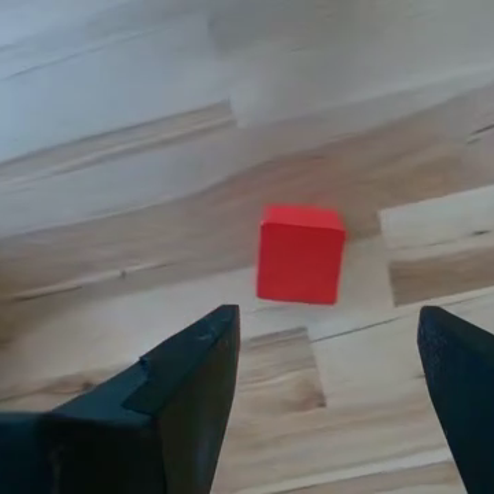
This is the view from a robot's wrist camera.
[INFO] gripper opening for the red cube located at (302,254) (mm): 29
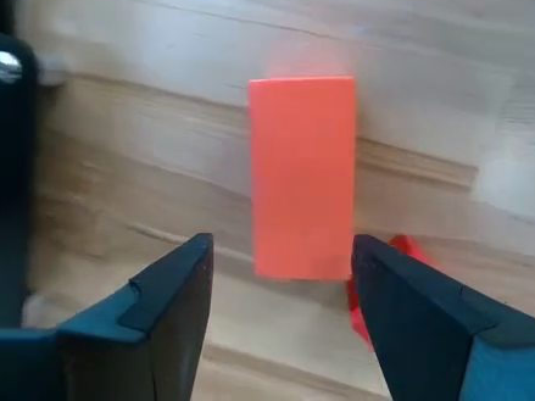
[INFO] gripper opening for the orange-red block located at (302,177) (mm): 28
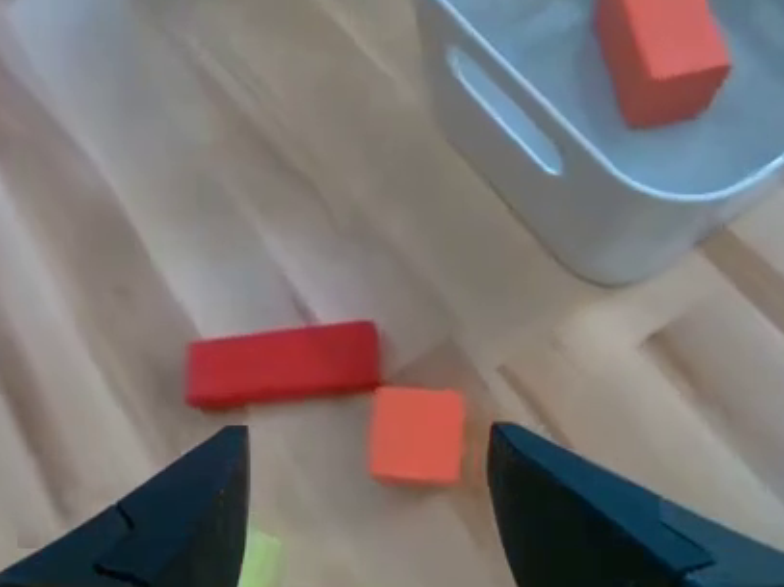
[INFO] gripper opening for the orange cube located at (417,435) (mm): 31
